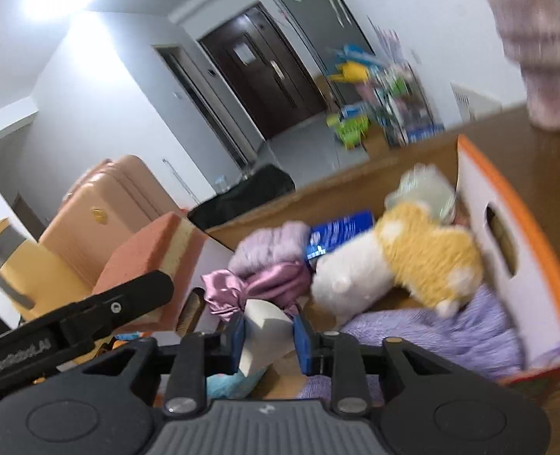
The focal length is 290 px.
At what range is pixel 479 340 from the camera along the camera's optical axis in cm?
12.2

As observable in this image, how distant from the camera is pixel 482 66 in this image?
689 mm

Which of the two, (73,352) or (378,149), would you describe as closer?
(73,352)

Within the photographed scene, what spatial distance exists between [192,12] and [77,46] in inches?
84.86

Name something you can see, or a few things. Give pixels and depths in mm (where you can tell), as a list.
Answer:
- scrunchie (252, 286): 252 mm
- plush (396, 259): 191 mm
- lilac knit (435, 337): 143 mm
- white wedge (264, 335): 125 mm
- box (517, 220)
- blue cloth (229, 384)

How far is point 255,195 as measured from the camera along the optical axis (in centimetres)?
111.9

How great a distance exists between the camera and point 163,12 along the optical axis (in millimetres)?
3027

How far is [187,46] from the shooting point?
3489 mm

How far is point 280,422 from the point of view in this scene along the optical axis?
0.047m

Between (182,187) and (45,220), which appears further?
(45,220)

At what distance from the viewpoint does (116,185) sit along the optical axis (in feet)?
1.367

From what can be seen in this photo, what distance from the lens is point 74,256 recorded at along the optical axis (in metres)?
0.456

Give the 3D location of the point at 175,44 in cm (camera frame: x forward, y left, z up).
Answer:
(315.4, 135.5, 249.4)

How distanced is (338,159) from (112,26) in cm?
270.8

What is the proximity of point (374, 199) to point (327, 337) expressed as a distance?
21.6 cm

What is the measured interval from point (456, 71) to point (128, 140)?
107.67 inches

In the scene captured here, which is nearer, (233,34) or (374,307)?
(374,307)

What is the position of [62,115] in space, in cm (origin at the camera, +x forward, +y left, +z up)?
(234.9, 234.7, 129.7)
